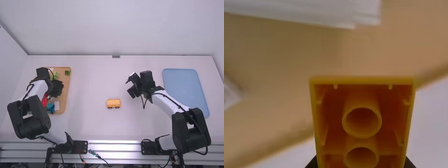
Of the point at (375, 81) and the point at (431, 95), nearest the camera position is the point at (375, 81).
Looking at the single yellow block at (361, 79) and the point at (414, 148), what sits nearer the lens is the single yellow block at (361, 79).
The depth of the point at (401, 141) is 7.0 centimetres.
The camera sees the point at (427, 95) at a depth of 18.5 centimetres.
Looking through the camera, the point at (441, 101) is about 19.3 centimetres away.
